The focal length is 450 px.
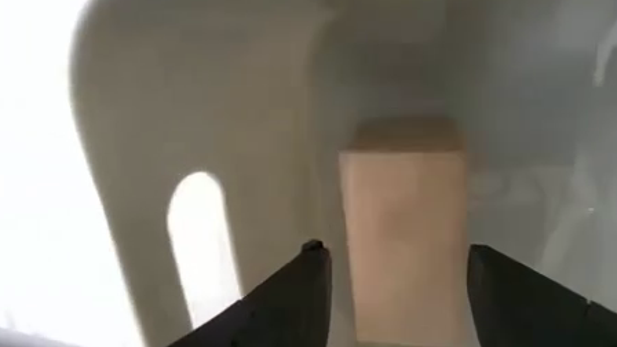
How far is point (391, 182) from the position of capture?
0.344 feet

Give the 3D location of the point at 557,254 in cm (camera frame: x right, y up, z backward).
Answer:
(8.2, -2.7, -13.8)

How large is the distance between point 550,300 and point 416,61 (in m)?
0.08

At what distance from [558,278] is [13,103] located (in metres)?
0.22

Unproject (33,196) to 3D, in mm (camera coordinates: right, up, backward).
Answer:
(-120, -10, -210)

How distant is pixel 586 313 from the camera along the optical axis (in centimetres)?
6.4

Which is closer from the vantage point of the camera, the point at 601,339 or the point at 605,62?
the point at 601,339

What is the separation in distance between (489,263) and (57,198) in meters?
0.19

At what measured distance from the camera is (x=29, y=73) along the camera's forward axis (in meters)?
0.18

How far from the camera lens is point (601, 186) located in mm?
125

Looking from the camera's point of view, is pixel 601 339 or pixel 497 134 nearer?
pixel 601 339

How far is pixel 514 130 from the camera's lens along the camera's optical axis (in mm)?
128

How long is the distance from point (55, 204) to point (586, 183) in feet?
0.69

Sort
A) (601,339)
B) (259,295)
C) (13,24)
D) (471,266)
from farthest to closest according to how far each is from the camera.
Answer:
1. (13,24)
2. (471,266)
3. (259,295)
4. (601,339)

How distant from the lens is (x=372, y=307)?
112mm

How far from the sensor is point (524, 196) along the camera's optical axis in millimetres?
135

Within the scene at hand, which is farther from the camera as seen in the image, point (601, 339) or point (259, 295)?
point (259, 295)

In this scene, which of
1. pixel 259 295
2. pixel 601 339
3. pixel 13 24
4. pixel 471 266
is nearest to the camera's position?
pixel 601 339

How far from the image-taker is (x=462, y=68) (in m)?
0.13

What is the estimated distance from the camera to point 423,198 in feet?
0.34

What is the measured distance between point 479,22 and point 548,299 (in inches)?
3.23

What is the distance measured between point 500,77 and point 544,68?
12 mm

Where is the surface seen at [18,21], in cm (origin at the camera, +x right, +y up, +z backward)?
(-10.5, 5.5, -17.6)
